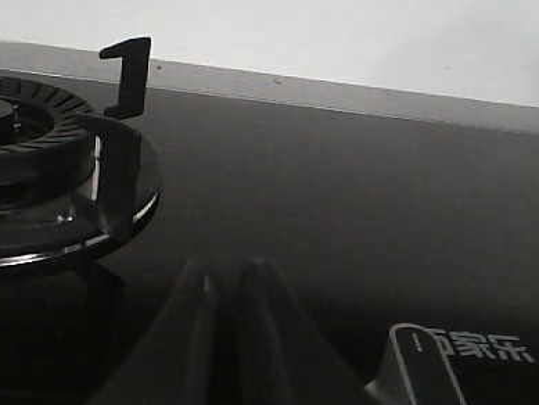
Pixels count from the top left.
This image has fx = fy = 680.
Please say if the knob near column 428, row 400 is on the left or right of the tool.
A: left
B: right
B: right
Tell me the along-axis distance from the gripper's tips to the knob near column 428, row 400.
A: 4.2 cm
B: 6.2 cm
A: 4.2 cm
